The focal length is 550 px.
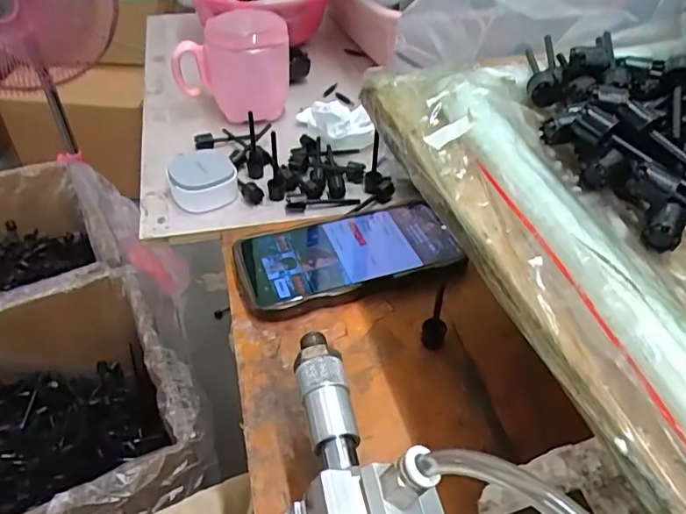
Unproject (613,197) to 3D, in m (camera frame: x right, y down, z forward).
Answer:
(0.123, -0.027, 0.251)

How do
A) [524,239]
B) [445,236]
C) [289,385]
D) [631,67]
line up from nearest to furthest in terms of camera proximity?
[524,239], [631,67], [289,385], [445,236]

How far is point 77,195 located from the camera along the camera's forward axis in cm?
96.6

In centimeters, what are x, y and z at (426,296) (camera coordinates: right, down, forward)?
(5.9, 2.8, 38.8)

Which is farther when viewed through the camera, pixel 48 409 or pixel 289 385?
pixel 48 409

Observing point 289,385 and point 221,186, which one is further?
point 221,186

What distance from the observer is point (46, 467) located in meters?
0.72

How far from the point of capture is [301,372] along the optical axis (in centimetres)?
26.4

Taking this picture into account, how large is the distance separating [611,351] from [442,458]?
6.6cm

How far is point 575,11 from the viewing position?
0.36 meters

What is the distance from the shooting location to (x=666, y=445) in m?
0.16

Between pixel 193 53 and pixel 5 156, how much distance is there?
4.390 feet

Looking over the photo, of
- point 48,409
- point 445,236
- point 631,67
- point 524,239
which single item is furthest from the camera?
point 48,409

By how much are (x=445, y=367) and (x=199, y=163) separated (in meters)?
0.26

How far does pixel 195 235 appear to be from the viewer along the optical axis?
1.470 ft

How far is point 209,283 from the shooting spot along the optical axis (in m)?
1.38

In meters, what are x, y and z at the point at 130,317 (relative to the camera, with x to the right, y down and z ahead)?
(-0.310, 0.089, 0.809)

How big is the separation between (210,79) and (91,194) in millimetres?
475

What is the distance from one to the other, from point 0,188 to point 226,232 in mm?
698

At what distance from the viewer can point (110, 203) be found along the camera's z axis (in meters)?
1.02

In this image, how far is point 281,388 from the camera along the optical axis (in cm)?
34.0

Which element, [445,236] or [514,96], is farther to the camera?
[445,236]

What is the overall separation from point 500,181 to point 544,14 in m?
0.17
